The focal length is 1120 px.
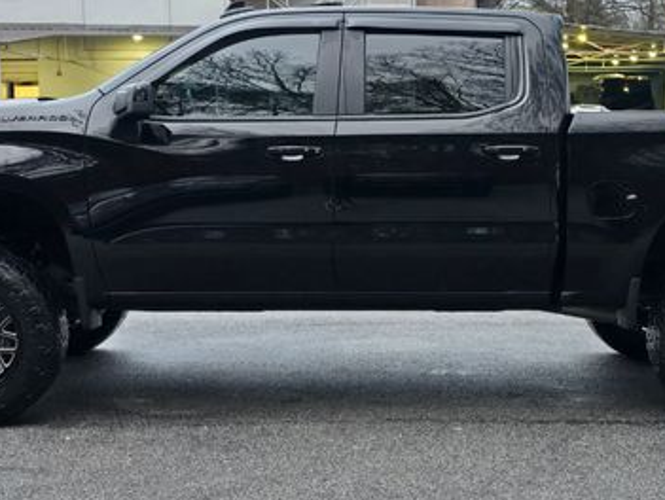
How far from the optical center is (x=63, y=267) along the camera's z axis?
18.7ft

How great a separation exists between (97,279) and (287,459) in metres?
1.31

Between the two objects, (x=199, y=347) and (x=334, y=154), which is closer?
(x=334, y=154)

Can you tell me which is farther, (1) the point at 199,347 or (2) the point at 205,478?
(1) the point at 199,347

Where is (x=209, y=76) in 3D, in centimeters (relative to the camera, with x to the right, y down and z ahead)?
(-59, -84, 543)

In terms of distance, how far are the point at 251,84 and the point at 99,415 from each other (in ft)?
6.02

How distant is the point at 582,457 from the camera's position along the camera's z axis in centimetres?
492

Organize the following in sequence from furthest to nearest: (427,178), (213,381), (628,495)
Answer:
(213,381), (427,178), (628,495)

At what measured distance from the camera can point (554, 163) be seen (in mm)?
5241

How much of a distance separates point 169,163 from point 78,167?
0.43m

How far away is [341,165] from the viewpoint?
525cm

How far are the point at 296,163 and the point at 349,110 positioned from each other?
1.21ft

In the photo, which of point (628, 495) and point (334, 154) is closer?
point (628, 495)

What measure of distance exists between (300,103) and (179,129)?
589 mm

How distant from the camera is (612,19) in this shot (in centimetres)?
5427

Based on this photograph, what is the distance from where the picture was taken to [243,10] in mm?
5673

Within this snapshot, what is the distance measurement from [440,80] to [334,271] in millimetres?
1062

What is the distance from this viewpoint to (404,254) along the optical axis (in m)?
5.32

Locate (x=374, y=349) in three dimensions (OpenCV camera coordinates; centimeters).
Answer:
(27, 65, 729)

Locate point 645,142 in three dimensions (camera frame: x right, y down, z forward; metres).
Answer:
(1.47, -0.50, 5.18)

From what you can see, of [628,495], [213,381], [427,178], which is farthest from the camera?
[213,381]

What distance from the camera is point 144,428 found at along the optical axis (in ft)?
17.9

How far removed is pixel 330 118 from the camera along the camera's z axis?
5311 millimetres
